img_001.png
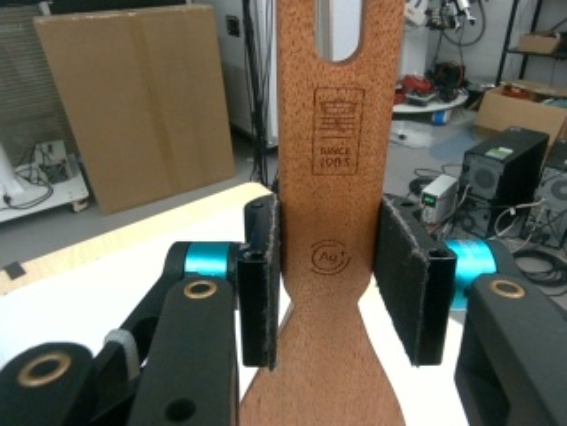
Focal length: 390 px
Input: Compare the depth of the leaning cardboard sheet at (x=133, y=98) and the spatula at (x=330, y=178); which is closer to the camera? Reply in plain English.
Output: The spatula is closer to the camera.
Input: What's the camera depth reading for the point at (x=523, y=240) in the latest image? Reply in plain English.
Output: The camera is 155 cm from the point at (x=523, y=240) in the latest image.
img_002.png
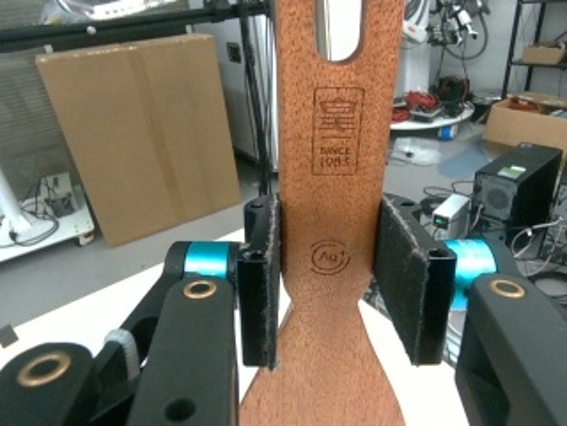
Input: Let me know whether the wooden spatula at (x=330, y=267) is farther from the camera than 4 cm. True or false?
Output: true
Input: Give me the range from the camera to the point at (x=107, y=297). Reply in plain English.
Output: It's 61 cm away.
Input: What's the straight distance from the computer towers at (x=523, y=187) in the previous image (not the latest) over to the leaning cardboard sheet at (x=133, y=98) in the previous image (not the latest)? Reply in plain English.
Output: Just about 176 cm.
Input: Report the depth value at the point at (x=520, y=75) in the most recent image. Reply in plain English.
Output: 281 cm.
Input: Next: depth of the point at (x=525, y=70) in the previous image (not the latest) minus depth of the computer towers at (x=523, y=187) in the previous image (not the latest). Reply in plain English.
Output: The point at (x=525, y=70) in the previous image (not the latest) is farther by 121 cm.
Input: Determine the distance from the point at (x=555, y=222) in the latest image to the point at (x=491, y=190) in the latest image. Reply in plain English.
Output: I get 24 cm.
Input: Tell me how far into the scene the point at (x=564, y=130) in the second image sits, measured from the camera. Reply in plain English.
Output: 201 cm, roughly.
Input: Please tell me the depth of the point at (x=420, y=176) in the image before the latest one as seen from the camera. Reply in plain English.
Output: The point at (x=420, y=176) in the image before the latest one sits about 213 cm away.
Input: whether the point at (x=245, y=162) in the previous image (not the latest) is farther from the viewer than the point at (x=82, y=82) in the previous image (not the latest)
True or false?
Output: true
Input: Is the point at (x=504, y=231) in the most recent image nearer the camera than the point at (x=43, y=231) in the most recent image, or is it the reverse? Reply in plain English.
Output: The point at (x=504, y=231) in the most recent image is in front.
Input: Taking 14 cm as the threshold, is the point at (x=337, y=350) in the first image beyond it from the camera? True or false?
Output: false
